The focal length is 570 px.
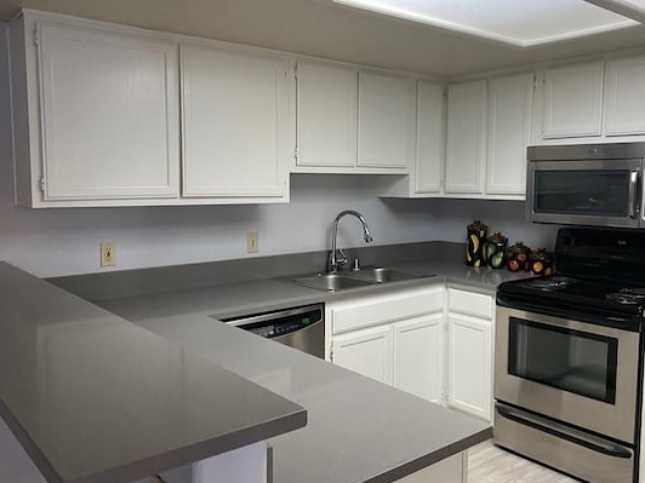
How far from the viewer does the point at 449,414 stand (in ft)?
4.41

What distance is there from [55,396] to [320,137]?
2364 mm

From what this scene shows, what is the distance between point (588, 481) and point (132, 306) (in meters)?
2.26

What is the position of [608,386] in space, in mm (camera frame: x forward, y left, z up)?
(2568, -1307, -666)

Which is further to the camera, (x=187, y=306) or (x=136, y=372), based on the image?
(x=187, y=306)

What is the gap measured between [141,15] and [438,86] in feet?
6.55

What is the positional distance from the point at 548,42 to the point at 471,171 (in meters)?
1.05

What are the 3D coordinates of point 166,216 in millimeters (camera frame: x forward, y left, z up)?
(2890, 782, 129)

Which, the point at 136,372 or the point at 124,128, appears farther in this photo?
the point at 124,128

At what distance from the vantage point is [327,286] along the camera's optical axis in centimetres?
332

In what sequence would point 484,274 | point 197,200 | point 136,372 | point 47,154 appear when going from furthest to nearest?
point 484,274, point 197,200, point 47,154, point 136,372

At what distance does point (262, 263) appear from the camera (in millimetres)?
3221

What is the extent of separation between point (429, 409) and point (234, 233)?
6.47ft

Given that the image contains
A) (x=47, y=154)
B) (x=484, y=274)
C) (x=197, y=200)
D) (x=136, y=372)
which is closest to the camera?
(x=136, y=372)

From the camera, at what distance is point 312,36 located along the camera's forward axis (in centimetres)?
254

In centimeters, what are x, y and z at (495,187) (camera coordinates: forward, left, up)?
(338, -104, 33)

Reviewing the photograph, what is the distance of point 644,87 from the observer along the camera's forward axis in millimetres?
2695

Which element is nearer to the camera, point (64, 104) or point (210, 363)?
point (210, 363)

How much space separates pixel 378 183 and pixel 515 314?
127cm

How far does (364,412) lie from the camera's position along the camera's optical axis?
135 centimetres

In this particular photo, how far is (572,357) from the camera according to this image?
2.71 m

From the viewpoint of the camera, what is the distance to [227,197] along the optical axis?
273 centimetres

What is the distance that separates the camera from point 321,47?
2.76m
